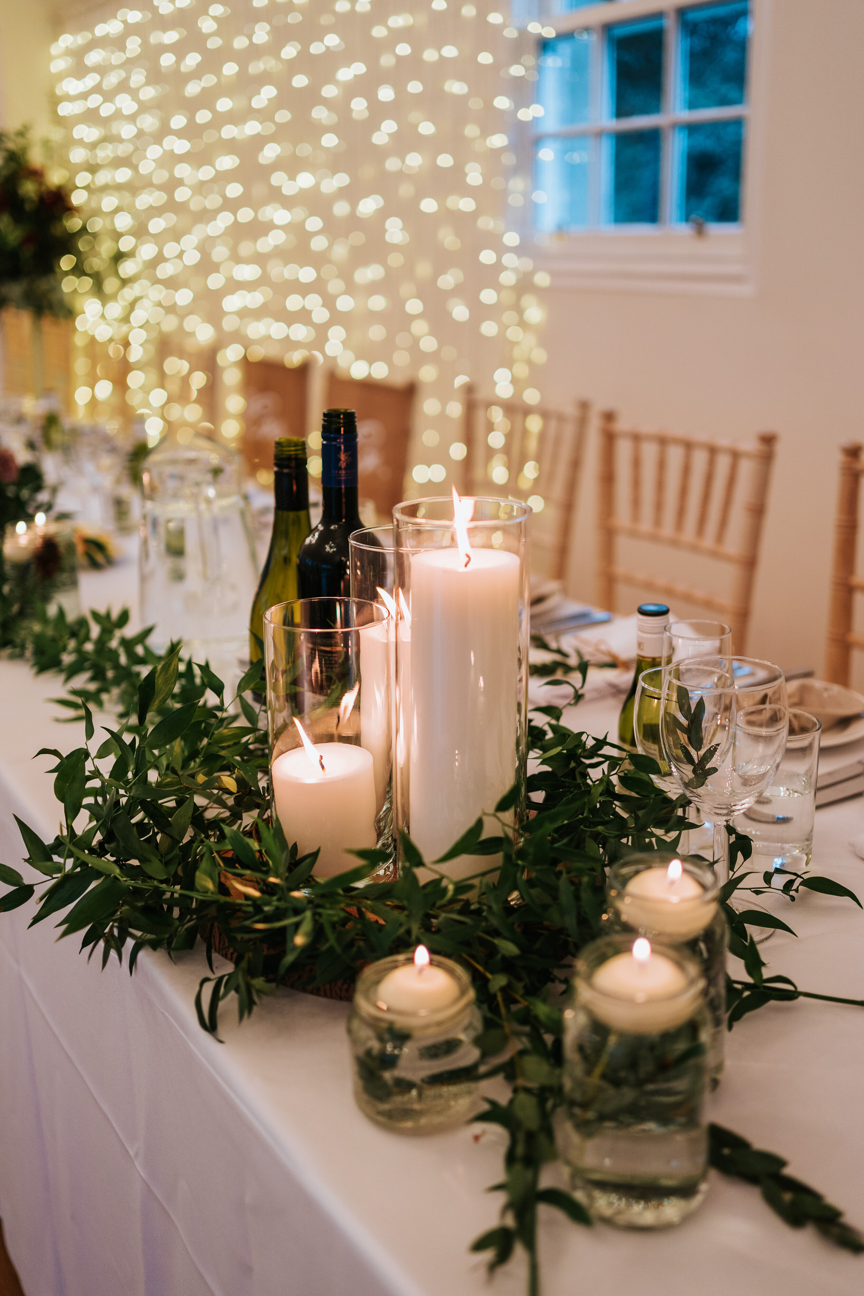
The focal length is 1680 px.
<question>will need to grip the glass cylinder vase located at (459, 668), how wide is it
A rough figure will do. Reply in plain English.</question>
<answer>I'd estimate 0.1 metres.</answer>
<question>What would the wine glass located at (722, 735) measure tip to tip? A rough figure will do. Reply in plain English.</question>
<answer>0.2 metres, roughly.</answer>
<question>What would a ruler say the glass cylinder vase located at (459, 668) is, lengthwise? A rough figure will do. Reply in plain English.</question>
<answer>0.3 metres.</answer>
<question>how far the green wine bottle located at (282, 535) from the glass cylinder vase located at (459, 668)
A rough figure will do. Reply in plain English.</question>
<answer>0.6 metres</answer>
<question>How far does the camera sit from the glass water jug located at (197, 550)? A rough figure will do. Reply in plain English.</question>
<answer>The depth is 1.9 metres.</answer>
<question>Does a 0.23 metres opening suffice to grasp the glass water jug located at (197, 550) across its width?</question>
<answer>Yes</answer>
